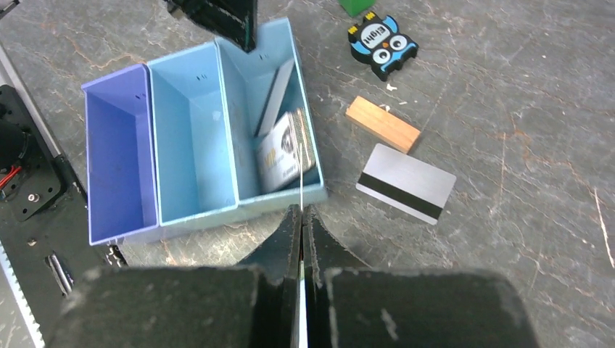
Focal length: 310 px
Operator: What distance is the surface at column 304, row 16 from the camera at in centimeters?
Robot: 37.9 cm
Operator: If I'm looking through this camera, how far away is the surface at column 550, row 22 in centimeters?
Robot: 32.4 cm
Operator: Tell me how far into the scene the surface at column 578, row 211 sits, measured from the camera. Answer in centimeters.
Robot: 28.1 cm
Operator: Report the depth value at the surface at column 369, row 24. Answer in centimeters.
Robot: 34.0 cm
Operator: Compute the norm of the vector from the surface at column 104, row 50 to the surface at column 369, row 24. Answer in centimeters.
Robot: 35.6 cm
Operator: Compare the depth of the surface at column 452, row 244 and the surface at column 131, row 52; which is closer to the camera?
Robot: the surface at column 452, row 244
Operator: Based on this photo, what's the distance between the surface at column 550, row 22 and the surface at column 452, row 244 in centimeters?
Robot: 25.5 cm
Operator: Let me know the depth of the surface at column 104, row 50. Answer in centimeters.
Robot: 42.7 cm
